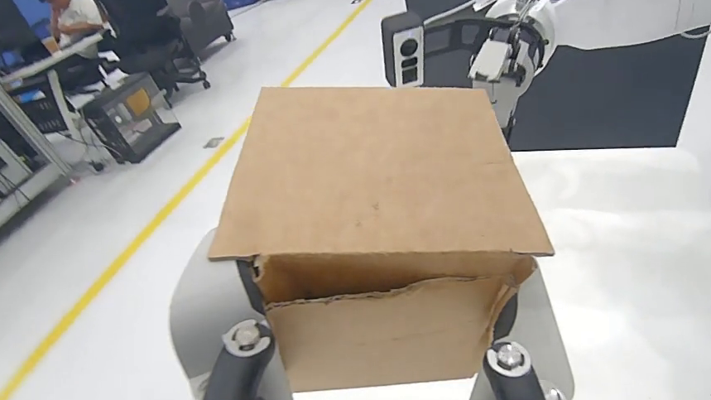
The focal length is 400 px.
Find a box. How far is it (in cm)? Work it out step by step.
Position in the image: (386, 223)
Edges: (213, 239), (548, 239)
Size in pixels = 548 - 213 = 335 px
True size ≈ 8.5 cm
Depth = focal length · true size / size in pixels = 400 · 8.5 / 335 = 10.1 cm
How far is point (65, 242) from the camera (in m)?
2.188
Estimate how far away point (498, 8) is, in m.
0.384
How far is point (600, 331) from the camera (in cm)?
41.8
